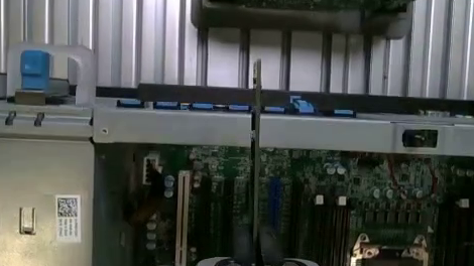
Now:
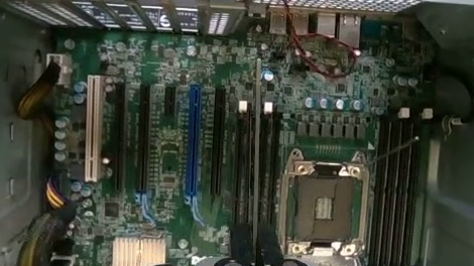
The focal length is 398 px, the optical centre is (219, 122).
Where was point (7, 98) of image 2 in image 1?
[121, 210]
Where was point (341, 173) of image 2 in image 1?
[403, 255]
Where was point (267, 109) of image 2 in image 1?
[342, 202]
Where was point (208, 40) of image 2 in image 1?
hidden
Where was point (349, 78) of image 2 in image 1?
[411, 168]
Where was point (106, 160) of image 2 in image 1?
[193, 249]
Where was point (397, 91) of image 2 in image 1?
[455, 179]
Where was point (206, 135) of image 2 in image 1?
[282, 222]
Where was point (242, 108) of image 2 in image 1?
[319, 202]
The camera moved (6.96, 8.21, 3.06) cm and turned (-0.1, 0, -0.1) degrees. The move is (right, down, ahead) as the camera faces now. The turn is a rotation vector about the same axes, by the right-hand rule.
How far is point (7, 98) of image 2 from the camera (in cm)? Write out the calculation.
Match in image 1: (121, 210)
Lens distortion: small
Without the rotation = (121, 210) rotated by (0.1, 0, 0.1) degrees = (121, 209)
Disparity in x = 121 - 7 = 114 px
Pixels from centre = 121 - 219 = -98 px
Depth = (focal length * move right - pixels from centre * move ahead) / disparity = (398 * 6.96 - (-98) * 3.06) / 114 = (2770.08 - (-299.88)) / 114 = 3069.96 / 114 = 26.9 cm
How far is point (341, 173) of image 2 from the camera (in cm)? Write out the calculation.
Match in image 1: (403, 255)
Lens distortion: small
Without the rotation = (403, 255) rotated by (0.1, 0, 0.1) degrees = (403, 255)
Disparity in y = 255 - 173 = 82 px
Pixels from centre = 255 - 122 = 133 px
Depth = (focal length * move down - pixels from centre * move ahead) / disparity = (398 * 8.21 - 133 * 3.06) / 82 = (3267.58 - 406.98) / 82 = 2860.6 / 82 = 34.9 cm
